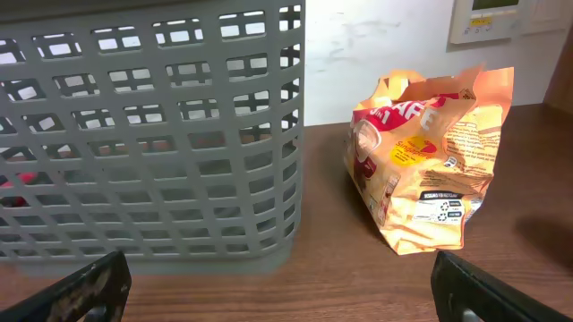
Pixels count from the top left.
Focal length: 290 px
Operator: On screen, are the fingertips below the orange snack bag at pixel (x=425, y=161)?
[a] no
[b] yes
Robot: [b] yes
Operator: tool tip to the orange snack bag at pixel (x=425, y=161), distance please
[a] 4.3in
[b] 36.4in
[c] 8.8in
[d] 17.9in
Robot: [c] 8.8in
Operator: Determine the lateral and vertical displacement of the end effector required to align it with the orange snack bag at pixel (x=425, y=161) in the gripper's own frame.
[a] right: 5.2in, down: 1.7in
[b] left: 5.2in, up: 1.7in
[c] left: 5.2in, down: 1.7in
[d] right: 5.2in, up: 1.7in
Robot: [a] right: 5.2in, down: 1.7in
